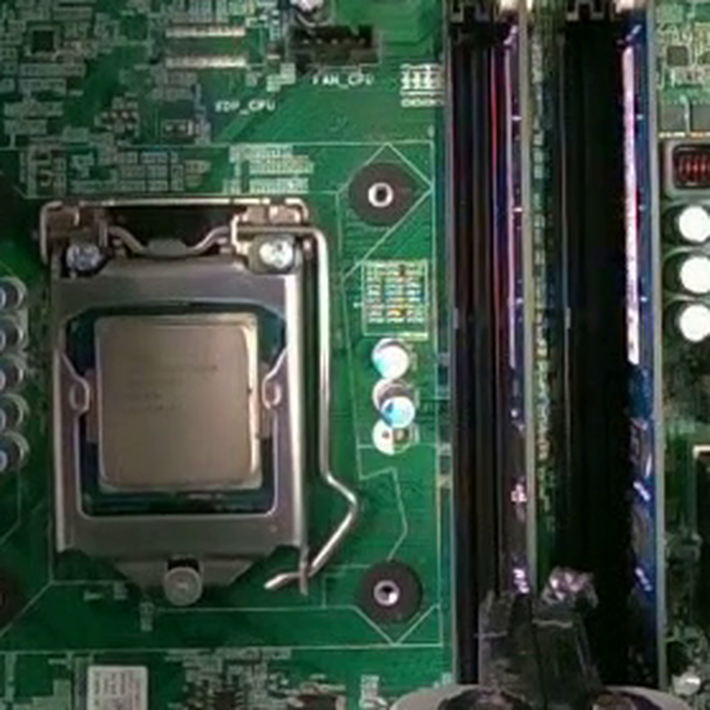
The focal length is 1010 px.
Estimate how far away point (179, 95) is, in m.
0.190
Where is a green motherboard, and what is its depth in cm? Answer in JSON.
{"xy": [41, 49], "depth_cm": 18.9}
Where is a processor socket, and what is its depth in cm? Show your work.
Pixel: (176, 413)
Opposite edges: (176, 313), (180, 491)
Span in pixels = sqrt((180 - 176)^2 + (491 - 313)^2) = 178 px
True span: about 3.2 cm
Depth = focal length * true span / span in pixels = 1010 * 3.2 / 178 = 18.2 cm
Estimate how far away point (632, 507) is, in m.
0.179
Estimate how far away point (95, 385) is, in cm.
18.4
